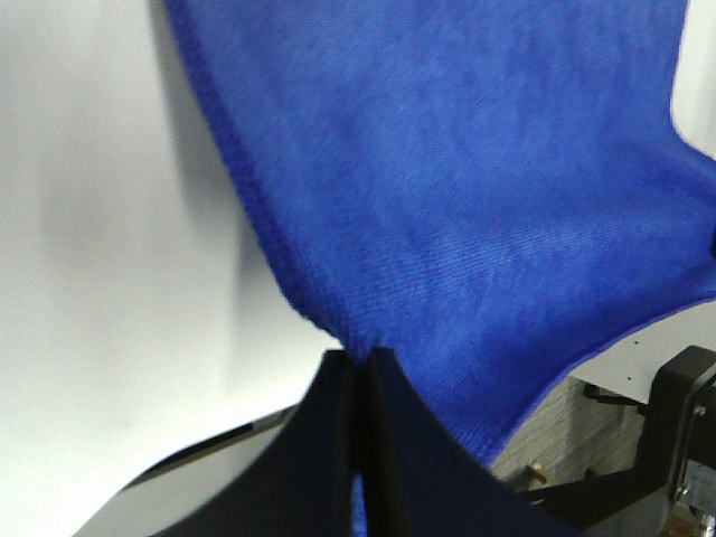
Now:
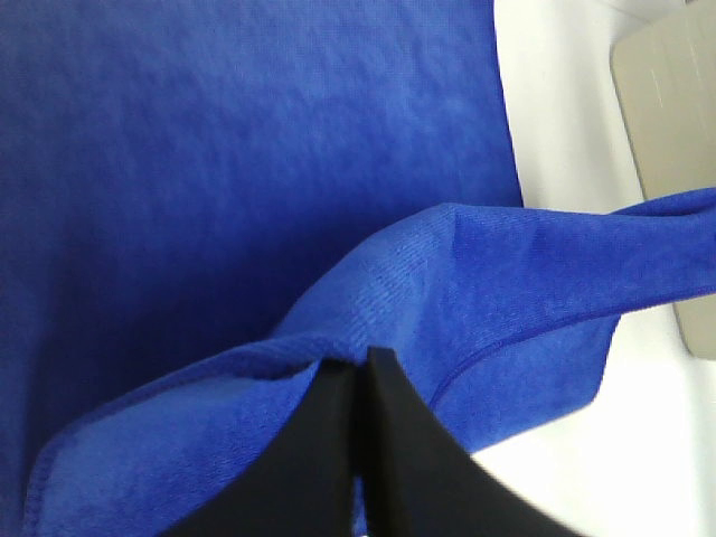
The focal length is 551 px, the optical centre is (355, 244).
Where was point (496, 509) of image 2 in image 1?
on the gripper
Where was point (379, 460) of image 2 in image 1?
on the gripper
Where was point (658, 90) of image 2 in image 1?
out of view
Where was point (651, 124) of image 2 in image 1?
out of view
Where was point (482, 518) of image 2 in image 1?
on the gripper
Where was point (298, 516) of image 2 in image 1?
on the gripper
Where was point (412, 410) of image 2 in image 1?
on the gripper
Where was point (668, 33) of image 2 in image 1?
out of view
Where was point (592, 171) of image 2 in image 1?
out of view
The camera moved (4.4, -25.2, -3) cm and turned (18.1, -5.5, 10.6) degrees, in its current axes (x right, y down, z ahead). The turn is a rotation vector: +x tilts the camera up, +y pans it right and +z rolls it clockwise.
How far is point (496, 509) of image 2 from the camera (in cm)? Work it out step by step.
Match in image 1: it moves with the camera, so can't triangulate
Estimated depth ~ 6.4 cm
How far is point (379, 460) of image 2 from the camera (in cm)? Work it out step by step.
Match in image 1: it moves with the camera, so can't triangulate
Estimated depth ~ 8.3 cm
